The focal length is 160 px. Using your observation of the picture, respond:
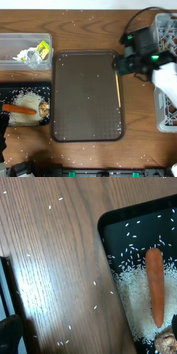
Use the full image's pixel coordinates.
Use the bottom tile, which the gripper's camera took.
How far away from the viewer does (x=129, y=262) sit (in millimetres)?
278

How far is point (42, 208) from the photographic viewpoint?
0.273 m

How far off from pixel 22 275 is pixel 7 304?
4.9 cm

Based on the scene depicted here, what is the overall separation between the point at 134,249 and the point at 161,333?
6.15 inches

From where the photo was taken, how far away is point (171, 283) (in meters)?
0.282

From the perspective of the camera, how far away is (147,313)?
27.3 cm

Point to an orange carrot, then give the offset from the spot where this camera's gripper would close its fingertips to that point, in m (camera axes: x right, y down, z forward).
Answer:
[155,292], offset (0.108, 0.012, 0.165)

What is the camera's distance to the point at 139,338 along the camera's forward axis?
27.1 centimetres

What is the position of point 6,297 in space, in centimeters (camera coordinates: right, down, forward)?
(-12.2, 4.7, 24.4)

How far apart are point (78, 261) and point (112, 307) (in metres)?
0.098

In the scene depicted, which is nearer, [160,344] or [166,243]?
[160,344]

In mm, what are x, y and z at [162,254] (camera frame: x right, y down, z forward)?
(135, -20, 284)

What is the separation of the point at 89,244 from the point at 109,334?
157mm

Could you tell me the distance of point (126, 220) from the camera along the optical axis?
0.282 metres

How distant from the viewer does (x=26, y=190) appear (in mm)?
272

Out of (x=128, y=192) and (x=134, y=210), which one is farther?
(x=128, y=192)

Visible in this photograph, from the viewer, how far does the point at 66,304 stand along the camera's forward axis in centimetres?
26.7
